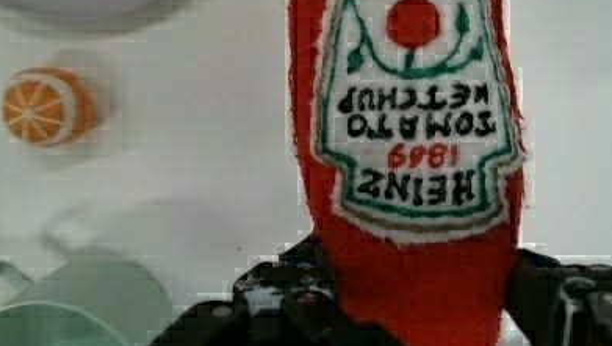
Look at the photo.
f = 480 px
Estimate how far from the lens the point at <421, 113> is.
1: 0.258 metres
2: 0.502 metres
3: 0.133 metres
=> 3
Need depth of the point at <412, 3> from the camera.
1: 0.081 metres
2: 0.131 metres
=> 2
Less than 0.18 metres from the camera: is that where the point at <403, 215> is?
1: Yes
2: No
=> 1
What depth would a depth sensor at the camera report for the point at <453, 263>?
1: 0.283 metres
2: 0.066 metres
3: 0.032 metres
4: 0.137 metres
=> 4
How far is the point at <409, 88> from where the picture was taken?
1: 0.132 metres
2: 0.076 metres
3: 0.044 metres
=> 1
